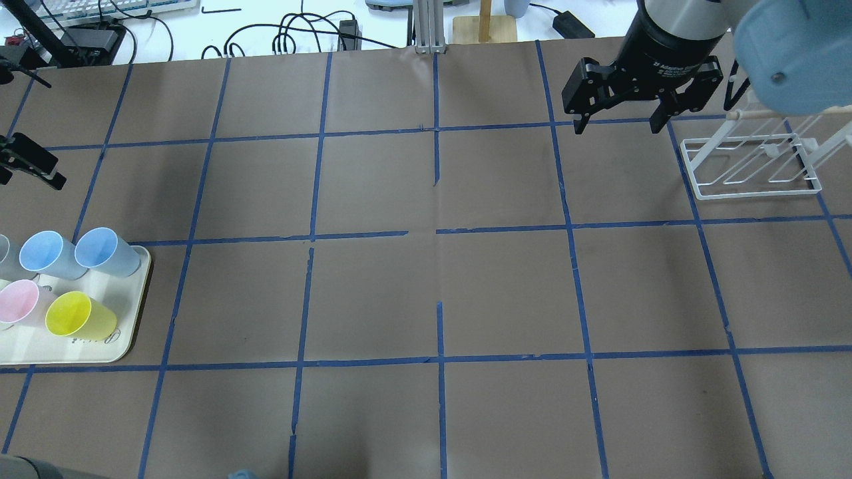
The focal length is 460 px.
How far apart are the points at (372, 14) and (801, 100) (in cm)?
115.4
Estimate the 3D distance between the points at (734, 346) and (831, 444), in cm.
18.0
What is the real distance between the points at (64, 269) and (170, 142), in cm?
32.6
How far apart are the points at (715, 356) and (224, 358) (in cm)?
82.6
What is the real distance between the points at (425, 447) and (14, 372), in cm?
72.9
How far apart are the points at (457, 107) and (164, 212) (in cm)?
64.1
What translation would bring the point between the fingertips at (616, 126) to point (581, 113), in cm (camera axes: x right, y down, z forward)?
-5.6, -0.4, -4.2
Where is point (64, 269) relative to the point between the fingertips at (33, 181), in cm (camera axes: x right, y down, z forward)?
-7.5, 14.1, 15.6
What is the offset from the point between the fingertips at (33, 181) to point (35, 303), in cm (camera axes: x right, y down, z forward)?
-8.3, 19.5, 10.2
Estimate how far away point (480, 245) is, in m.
0.867
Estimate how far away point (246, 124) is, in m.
1.018
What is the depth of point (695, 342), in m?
0.775
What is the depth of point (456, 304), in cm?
82.5
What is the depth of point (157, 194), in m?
0.953
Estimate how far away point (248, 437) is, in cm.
75.0
